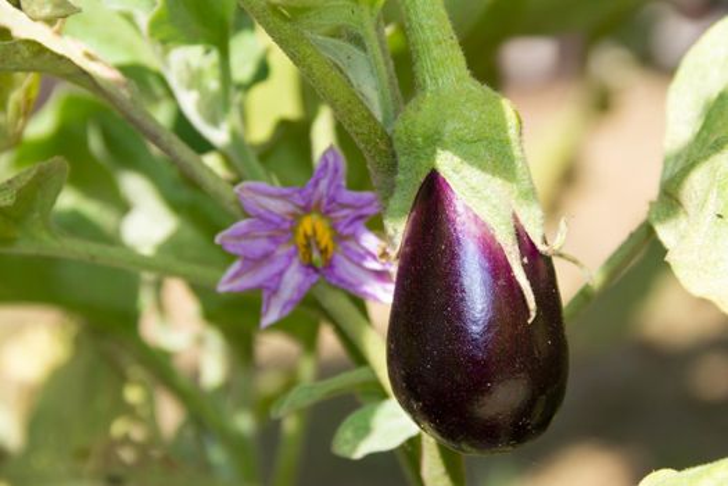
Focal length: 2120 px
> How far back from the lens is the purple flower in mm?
~688 mm.
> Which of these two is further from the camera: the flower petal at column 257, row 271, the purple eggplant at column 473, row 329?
The flower petal.
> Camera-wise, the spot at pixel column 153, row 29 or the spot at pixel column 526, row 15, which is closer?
The spot at pixel column 153, row 29.
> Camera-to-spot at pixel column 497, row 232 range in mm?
~578 mm.
